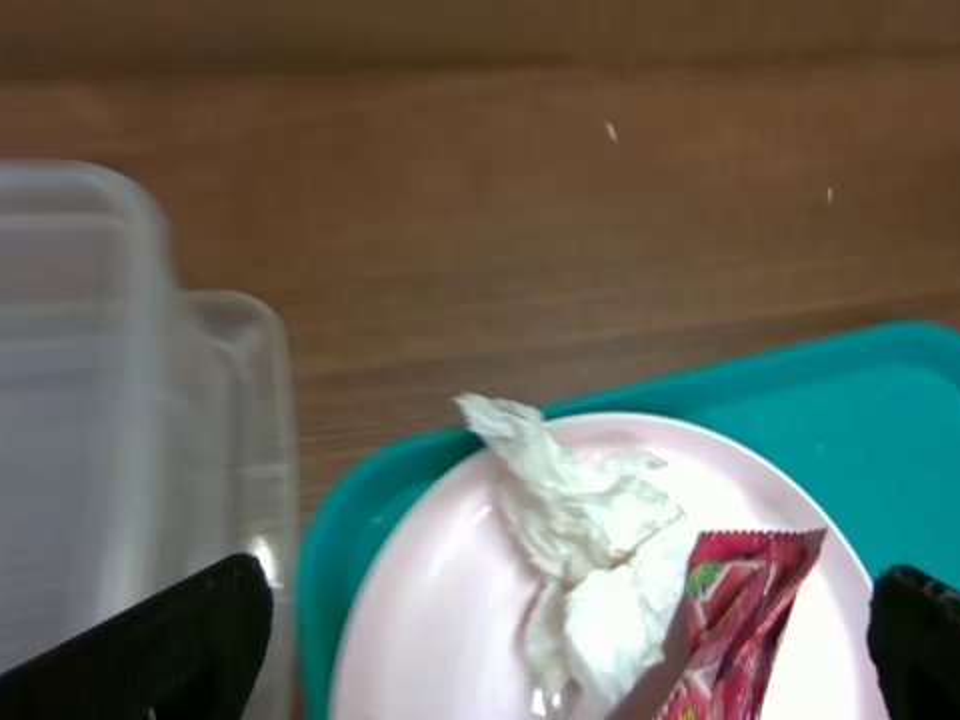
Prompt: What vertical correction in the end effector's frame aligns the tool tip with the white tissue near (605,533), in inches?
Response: The gripper's vertical error to the white tissue near (605,533), expressed in its own frame, is 3 in down.

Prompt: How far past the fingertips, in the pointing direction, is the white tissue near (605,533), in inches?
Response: Estimated 4 in.

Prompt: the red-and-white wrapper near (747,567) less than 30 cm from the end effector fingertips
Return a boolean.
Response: True

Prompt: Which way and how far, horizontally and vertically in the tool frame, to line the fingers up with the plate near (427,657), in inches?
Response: In gripper coordinates, pointing the fingers straight at the plate near (427,657) calls for a shift of 2 in left and 4 in down.

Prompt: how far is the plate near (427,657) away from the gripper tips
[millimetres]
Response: The gap is 148 mm.

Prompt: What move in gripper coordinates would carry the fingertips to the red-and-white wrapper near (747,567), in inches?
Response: Move the gripper 2 in right, 4 in down and 4 in forward.

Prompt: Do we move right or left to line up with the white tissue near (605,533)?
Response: The answer is right.

